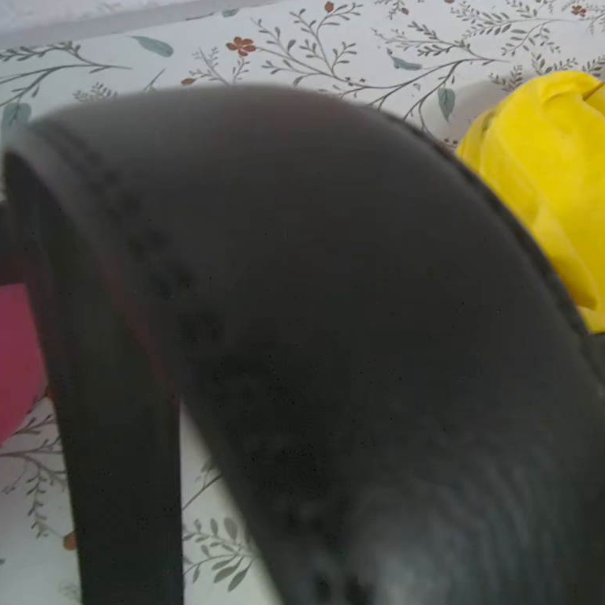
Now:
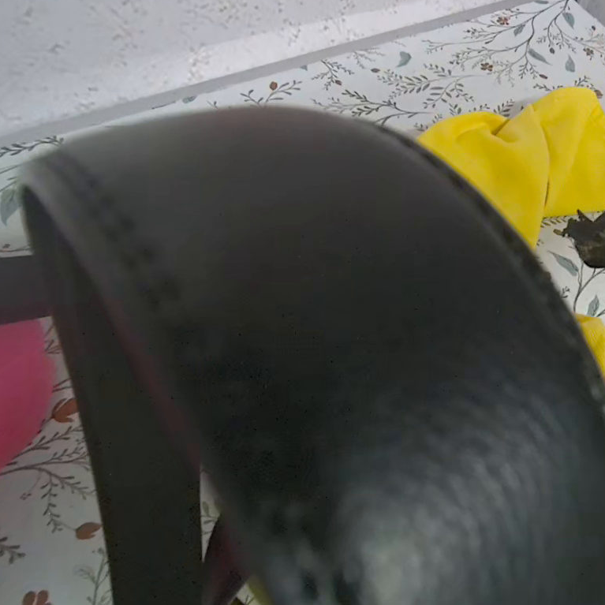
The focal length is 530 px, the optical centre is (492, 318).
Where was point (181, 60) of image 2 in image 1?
out of view
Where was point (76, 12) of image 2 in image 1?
out of view
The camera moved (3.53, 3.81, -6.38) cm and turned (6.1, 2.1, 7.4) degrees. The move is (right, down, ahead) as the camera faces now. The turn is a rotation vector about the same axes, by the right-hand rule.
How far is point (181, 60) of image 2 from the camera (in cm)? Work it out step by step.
Match in image 1: out of view, so can't triangulate
Depth ~ 48.1 cm
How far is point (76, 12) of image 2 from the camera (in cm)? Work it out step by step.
Match in image 1: out of view, so can't triangulate
Depth ~ 41.1 cm
